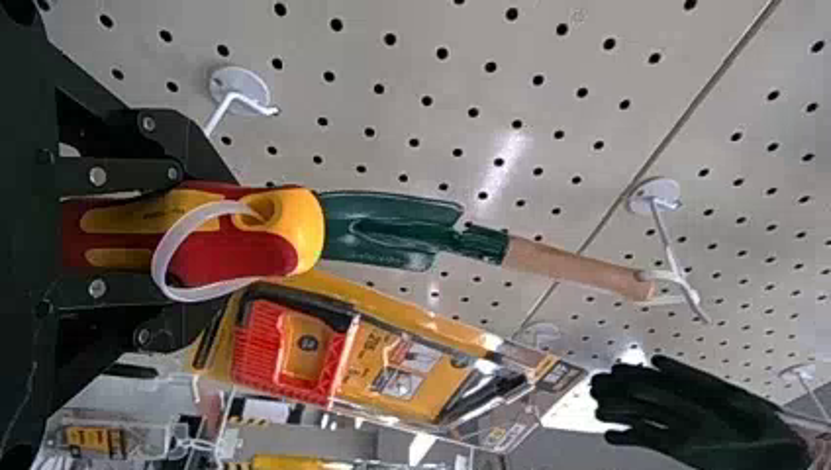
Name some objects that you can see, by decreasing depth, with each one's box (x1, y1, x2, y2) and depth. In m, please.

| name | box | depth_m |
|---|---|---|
| white pegboard hook | [778, 362, 831, 425] | 0.477 |
| white pegboard hook | [512, 321, 562, 351] | 0.421 |
| black glove | [590, 356, 811, 470] | 0.359 |
| yellow packaged tool | [41, 407, 188, 462] | 0.358 |
| white pegboard hook | [627, 178, 711, 323] | 0.299 |
| yellow packaged tool | [192, 270, 584, 452] | 0.295 |
| white pegboard hook | [204, 67, 280, 137] | 0.240 |
| green trowel | [318, 190, 655, 302] | 0.207 |

